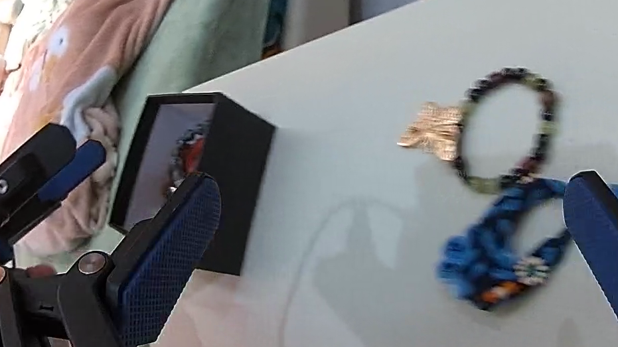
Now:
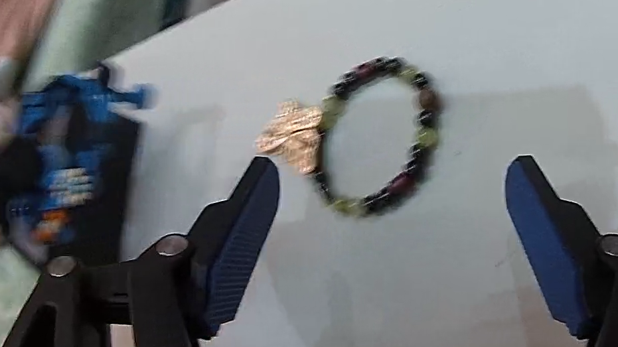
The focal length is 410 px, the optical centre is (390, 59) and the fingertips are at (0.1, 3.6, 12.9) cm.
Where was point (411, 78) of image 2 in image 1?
[535, 83]
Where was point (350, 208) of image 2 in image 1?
[485, 188]
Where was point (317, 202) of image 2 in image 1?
[457, 183]
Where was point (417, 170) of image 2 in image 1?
[541, 154]
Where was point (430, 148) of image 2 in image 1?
[551, 138]
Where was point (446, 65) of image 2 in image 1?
[561, 73]
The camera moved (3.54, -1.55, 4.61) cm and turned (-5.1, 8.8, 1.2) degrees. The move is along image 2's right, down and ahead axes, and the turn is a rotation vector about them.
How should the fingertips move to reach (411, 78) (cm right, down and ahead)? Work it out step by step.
In image 1: (535, 83)
Lens distortion: too large to triangulate
Depth ≈ 17.3 cm
Right of the camera = (x − centre x) × depth / focal length = (411 − 390) × 17.3 / 410 = 0.9 cm
Down from the camera = (y − centre y) × depth / focal length = (78 − 59) × 17.3 / 410 = 0.8 cm
From the fingertips = (right, down, depth) − fingertips = (0.9, 0.8, 17.3) − (0.1, 3.6, 12.9) = (0.8, -2.8, 4.4) cm
Is that point where the fingertips would close? no
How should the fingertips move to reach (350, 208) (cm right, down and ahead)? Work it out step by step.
In image 1: (485, 188)
Lens distortion: too large to triangulate
Depth ≈ 16.1 cm
Right of the camera ≈ -1.6 cm
Down from the camera ≈ 6.1 cm
From the fingertips = (right, down, depth) − fingertips = (-1.6, 6.1, 16.1) − (0.1, 3.6, 12.9) = (-1.7, 2.5, 3.2) cm
Is that point where the fingertips would close? no
